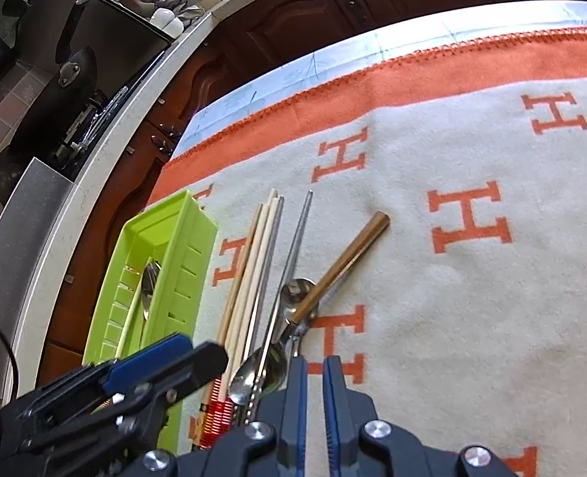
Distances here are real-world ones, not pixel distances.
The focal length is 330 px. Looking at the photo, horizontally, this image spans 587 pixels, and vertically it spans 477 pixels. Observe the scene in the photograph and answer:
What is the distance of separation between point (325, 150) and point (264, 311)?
14.2 centimetres

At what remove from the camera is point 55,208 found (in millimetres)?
413

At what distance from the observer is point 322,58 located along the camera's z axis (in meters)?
0.39

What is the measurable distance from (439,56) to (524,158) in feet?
0.51

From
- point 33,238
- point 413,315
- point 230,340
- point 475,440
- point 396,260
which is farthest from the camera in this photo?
point 33,238

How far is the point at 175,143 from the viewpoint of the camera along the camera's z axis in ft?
1.94

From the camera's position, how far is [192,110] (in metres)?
0.64

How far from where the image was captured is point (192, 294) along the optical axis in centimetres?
25.4

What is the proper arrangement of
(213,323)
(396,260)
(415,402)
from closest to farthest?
(415,402), (396,260), (213,323)

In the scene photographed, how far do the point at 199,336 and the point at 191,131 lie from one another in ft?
1.22

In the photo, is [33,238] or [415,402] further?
[33,238]

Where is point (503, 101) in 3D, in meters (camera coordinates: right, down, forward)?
(0.155, -0.110, 0.195)

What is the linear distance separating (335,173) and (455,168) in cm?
9.2

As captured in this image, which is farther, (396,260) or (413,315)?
(396,260)

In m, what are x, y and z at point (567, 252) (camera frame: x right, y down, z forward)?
(0.141, 0.002, 0.125)

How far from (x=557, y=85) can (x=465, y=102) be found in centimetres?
8.5

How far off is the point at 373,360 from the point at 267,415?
0.297 feet

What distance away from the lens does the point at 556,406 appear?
0.311 ft

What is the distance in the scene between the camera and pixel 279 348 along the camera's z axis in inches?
7.41

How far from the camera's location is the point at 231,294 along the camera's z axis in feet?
0.78

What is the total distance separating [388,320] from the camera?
16.6 centimetres

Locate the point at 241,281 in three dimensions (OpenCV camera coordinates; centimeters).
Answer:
(-3.9, 3.2, 23.9)

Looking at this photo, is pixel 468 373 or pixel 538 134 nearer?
pixel 468 373
